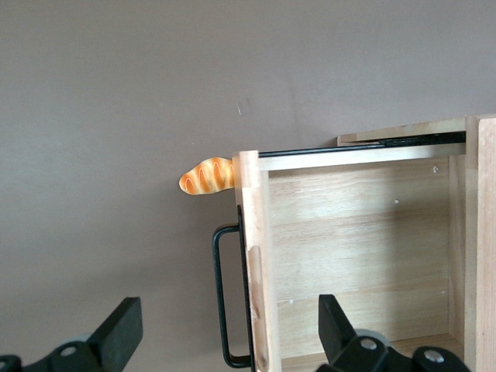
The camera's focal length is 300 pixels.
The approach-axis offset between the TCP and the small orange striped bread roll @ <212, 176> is 385 mm.
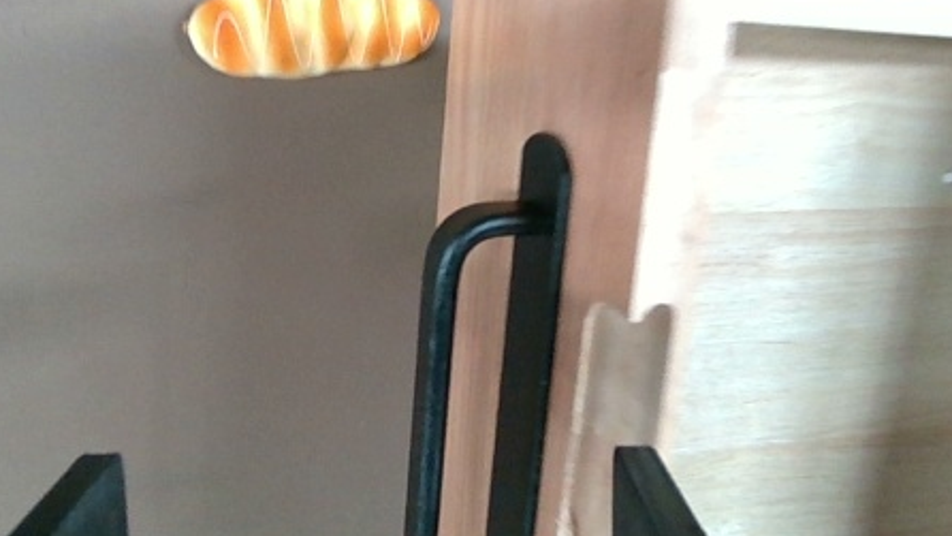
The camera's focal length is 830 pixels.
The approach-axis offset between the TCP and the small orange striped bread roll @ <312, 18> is 281 mm.
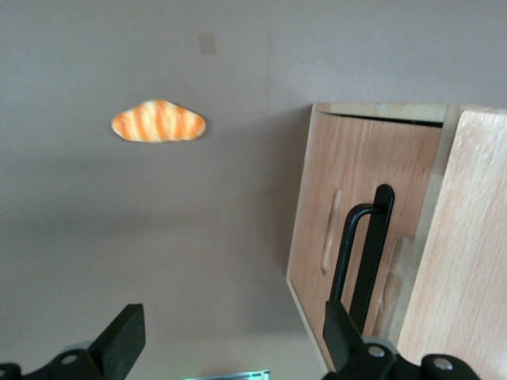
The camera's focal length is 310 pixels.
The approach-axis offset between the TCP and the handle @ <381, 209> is 130 mm.
